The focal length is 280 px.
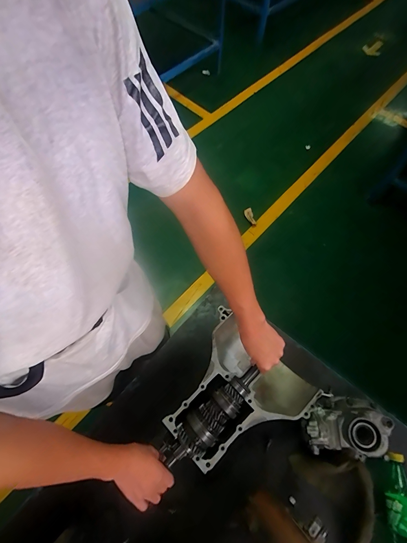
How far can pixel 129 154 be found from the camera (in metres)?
0.32

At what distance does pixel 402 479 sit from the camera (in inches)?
24.34

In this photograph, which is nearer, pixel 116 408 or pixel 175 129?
pixel 175 129

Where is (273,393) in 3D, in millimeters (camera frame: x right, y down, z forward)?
(176, 306, 700)

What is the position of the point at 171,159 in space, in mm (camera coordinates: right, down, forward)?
(-38, -134, 334)

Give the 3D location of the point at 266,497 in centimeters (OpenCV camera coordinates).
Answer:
(11.8, 42.2, 52.1)

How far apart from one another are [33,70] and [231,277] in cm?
36.6

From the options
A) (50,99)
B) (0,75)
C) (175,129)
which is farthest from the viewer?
(175,129)

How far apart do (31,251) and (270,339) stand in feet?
1.48

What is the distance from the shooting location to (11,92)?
0.682 ft

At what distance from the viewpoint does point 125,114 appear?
0.28 metres

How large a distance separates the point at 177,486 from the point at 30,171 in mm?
676

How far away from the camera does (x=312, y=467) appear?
637 mm

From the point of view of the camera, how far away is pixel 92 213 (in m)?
0.33

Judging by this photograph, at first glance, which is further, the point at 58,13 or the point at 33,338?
the point at 33,338

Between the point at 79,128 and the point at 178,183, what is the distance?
12.7 cm

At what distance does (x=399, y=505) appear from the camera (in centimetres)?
59.4

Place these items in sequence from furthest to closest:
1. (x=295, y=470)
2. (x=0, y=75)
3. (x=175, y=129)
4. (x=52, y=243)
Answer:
(x=295, y=470) > (x=175, y=129) > (x=52, y=243) > (x=0, y=75)

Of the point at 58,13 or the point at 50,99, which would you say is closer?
the point at 58,13

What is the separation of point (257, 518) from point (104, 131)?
24.98 inches

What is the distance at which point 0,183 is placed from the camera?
0.23 m

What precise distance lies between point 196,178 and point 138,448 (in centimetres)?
52.3

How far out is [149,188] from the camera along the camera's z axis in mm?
365
